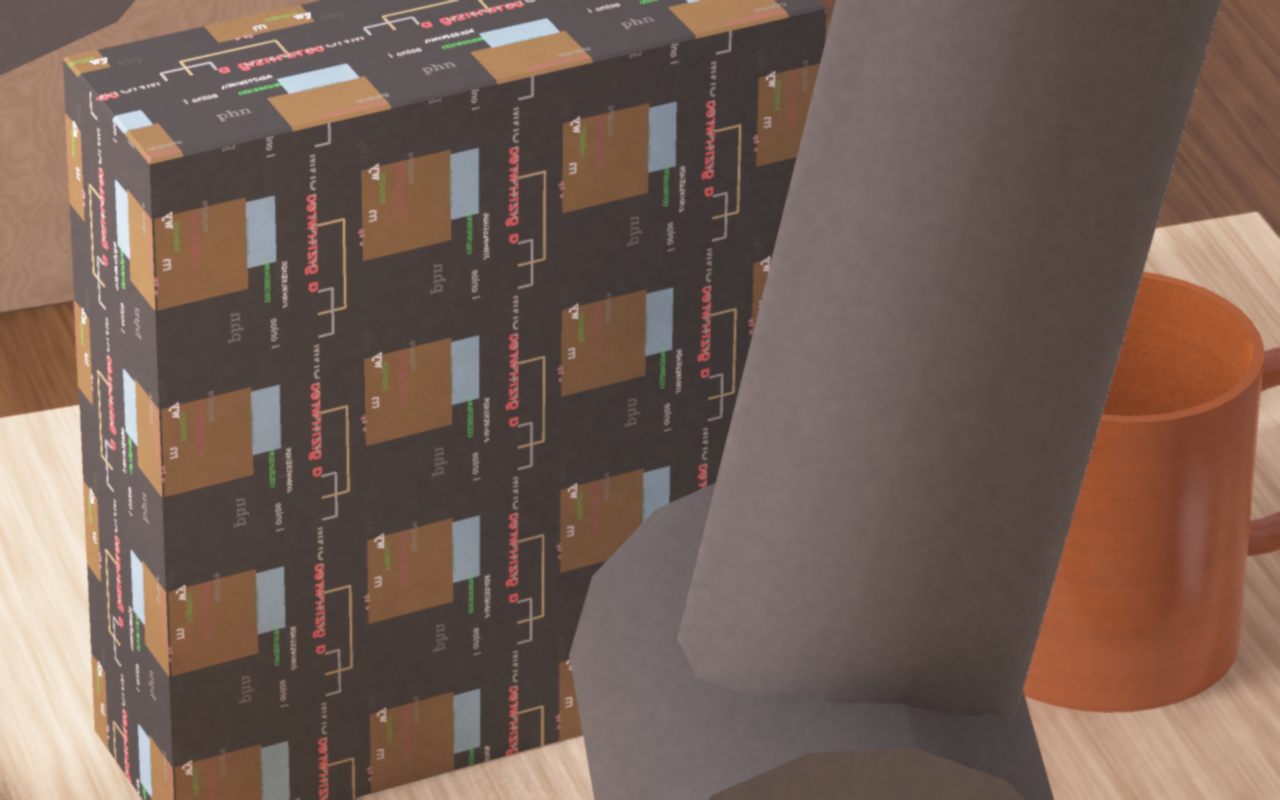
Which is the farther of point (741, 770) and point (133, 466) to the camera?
point (133, 466)

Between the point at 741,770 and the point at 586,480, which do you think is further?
the point at 586,480

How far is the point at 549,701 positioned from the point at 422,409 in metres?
0.105

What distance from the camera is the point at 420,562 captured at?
1.465 metres

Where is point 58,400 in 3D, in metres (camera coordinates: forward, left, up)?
(2.961, 0.295, 0.000)

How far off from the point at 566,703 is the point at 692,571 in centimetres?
18.0

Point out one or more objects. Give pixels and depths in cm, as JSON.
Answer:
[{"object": "box", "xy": [401, 360], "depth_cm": 143.0}]

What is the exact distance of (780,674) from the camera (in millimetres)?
1286

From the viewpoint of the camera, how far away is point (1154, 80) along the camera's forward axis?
47.63 inches

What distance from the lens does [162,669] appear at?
1450 mm

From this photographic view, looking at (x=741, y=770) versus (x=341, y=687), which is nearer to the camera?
(x=741, y=770)

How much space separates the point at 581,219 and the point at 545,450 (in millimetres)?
66

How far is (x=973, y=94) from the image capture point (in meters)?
1.205

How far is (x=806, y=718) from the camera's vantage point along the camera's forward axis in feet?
4.191

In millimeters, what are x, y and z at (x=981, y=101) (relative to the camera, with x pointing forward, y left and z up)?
(1205, -71, 62)

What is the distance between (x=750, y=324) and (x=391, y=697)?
13.2cm

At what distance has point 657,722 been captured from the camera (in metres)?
1.308

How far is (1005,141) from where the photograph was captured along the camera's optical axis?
120.9 cm
